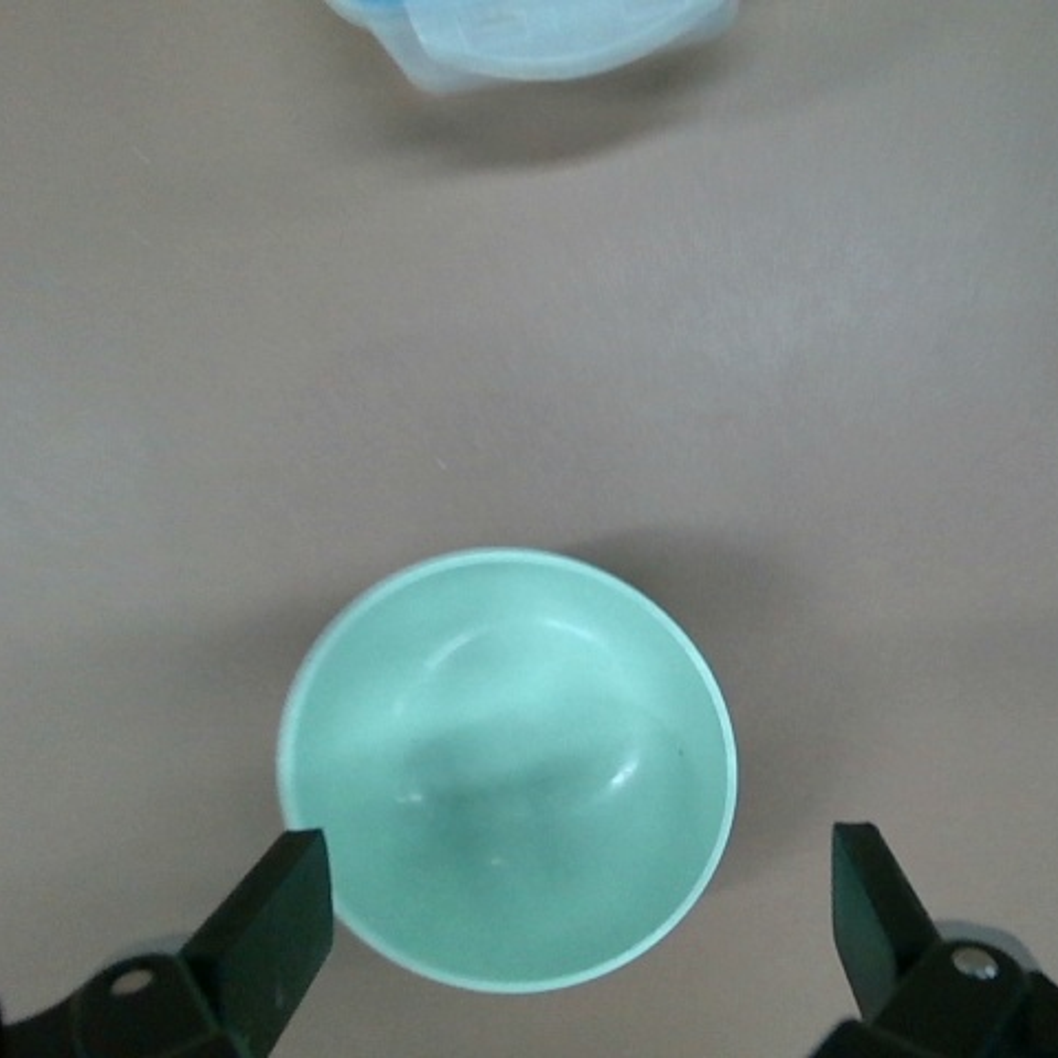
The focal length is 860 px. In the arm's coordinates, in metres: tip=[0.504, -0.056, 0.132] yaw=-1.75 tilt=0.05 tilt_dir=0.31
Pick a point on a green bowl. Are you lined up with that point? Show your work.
Green bowl: pixel (508, 748)
Spot straight below the gripper: (609, 688)
Offset right in the image: about -0.034 m
Offset up in the image: about -0.020 m
Image right, in the arm's axes = (cos(yaw), sin(yaw)) = (cos(-1.75), sin(-1.75)) = (-0.178, -0.984)
Image up, in the arm's axes = (-sin(yaw), cos(yaw)) = (0.984, -0.178)
Move = offset right * image right + offset up * image up = -0.034 * (-0.178, -0.984) + (-0.020) * (0.984, -0.178) = (-0.014, 0.037) m
Goal = tip + move = (0.504, -0.056) + (-0.014, 0.037) = (0.490, -0.019) m
Length of the move = sqrt((-0.014)^2 + 0.037^2) = 0.040 m
Lined up (within 0.02 m)? 0.040 >= 0.02, so no
